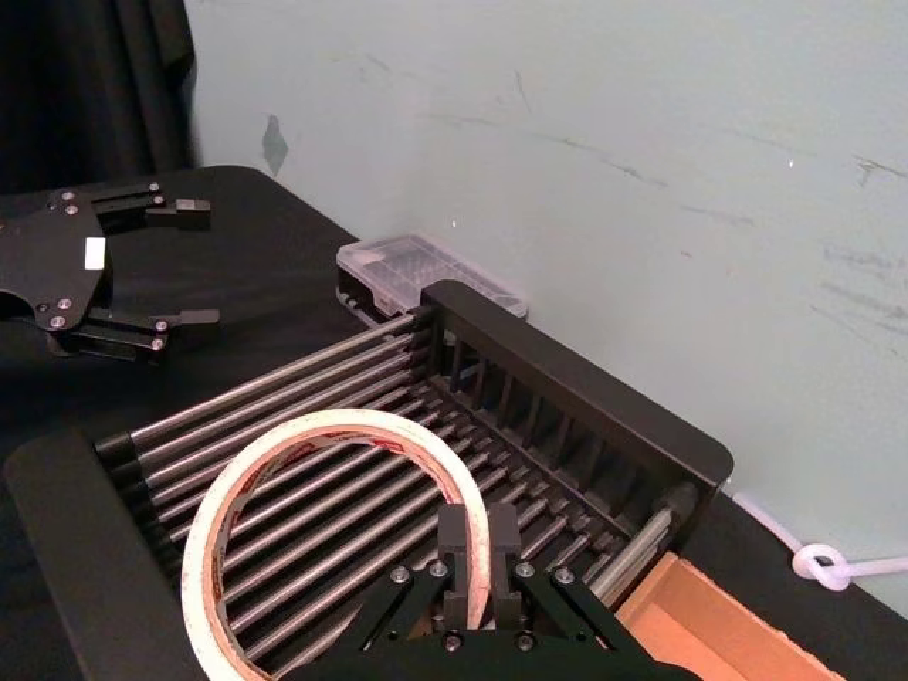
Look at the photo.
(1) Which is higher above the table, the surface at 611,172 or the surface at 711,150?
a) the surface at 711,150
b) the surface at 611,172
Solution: a) the surface at 711,150
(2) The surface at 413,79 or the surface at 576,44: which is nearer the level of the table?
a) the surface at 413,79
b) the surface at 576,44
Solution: a) the surface at 413,79
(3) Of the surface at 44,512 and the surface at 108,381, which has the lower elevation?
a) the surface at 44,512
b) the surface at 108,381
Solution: b) the surface at 108,381
